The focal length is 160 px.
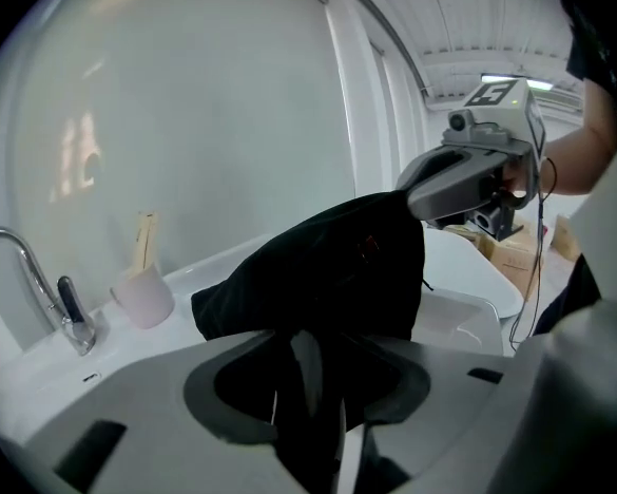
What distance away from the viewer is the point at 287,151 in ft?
2.02

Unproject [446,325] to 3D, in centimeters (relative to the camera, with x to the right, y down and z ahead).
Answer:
(18.5, 10.3, 16.1)

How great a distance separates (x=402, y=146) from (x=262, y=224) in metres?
1.94

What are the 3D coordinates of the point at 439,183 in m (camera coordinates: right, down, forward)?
(0.097, -0.048, 0.095)

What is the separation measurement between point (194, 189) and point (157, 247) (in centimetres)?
20.2

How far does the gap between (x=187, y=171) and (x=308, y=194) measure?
0.51 meters

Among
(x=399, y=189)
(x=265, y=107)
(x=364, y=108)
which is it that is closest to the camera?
(x=399, y=189)

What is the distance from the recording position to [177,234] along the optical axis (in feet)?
1.27

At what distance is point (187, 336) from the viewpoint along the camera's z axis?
0.21m

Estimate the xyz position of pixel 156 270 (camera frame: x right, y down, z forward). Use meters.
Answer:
(-0.285, 0.043, 0.228)

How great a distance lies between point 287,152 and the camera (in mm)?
618

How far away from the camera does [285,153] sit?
0.61m

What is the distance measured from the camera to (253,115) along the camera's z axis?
1.570ft

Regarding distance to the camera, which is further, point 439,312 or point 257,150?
point 257,150

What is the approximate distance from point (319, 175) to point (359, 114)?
582 millimetres

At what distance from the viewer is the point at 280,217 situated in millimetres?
652

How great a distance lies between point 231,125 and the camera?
0.43 metres

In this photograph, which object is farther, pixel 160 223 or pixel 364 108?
pixel 364 108

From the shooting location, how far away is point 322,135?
29.20 inches

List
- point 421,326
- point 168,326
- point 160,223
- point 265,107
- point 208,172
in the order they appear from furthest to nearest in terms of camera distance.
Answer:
1. point 265,107
2. point 208,172
3. point 160,223
4. point 168,326
5. point 421,326

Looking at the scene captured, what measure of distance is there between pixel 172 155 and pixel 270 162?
0.34 m

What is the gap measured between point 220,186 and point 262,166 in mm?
179

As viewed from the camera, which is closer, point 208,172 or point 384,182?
point 208,172
